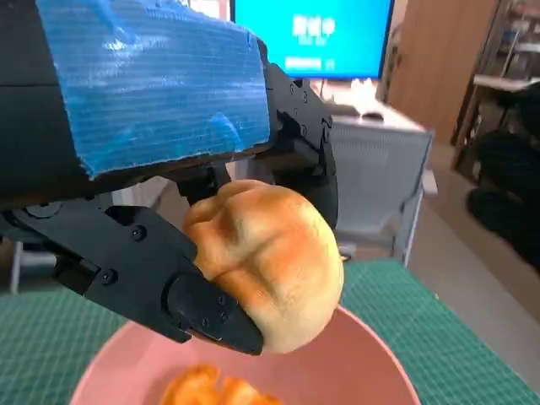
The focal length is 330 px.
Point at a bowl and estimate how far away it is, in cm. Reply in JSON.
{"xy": [371, 359], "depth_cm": 23.7}
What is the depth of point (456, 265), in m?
1.742
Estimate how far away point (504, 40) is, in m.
2.731
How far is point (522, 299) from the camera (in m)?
1.519
